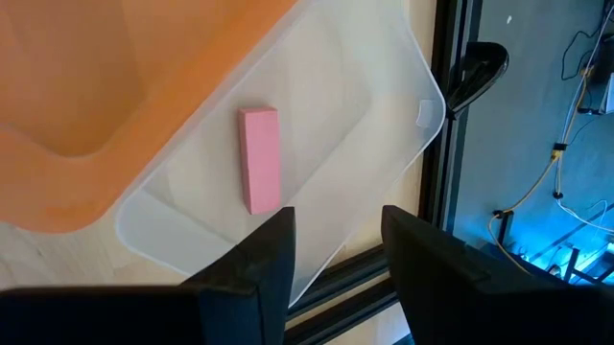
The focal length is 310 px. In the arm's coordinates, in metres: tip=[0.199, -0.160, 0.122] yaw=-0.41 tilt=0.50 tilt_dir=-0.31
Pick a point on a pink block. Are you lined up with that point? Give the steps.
Pink block: at (259, 120)
Going straight down, the gripper lands at: (232, 147)
Offset right in the image ≈ 0.015 m
Offset up in the image ≈ 0.021 m
Image right, in the arm's axes = (cos(yaw), sin(yaw)) = (cos(-0.41), sin(-0.41)) = (0.917, -0.399)
Image up, in the arm's axes = (-sin(yaw), cos(yaw)) = (0.399, 0.917)
Move = offset right × image right + offset up × image up = 0.015 × (0.917, -0.399) + 0.021 × (0.399, 0.917) = (0.022, 0.013) m
New position = tip + move = (0.199, -0.160) + (0.022, 0.013) = (0.221, -0.147) m
Length of the move = √(0.022² + 0.013²) = 0.026 m
Lined up (within 0.02 m)? 0.026 ≥ 0.02, so no
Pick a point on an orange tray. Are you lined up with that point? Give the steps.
Orange tray: at (116, 63)
Going straight down, the gripper lands at: (232, 147)
Offset right in the image ≈ -0.062 m
Offset up in the image ≈ 0.056 m
Image right, in the arm's axes = (cos(yaw), sin(yaw)) = (cos(-0.41), sin(-0.41)) = (0.917, -0.399)
Image up, in the arm's axes = (-sin(yaw), cos(yaw)) = (0.399, 0.917)
Move = offset right × image right + offset up × image up = -0.062 × (0.917, -0.399) + 0.056 × (0.399, 0.917) = (-0.035, 0.076) m
New position = tip + move = (0.199, -0.160) + (-0.035, 0.076) = (0.164, -0.084) m
Length of the move = √((-0.035)² + 0.076²) = 0.084 m
Lined up (within 0.02 m)? 0.084 ≥ 0.02, so no
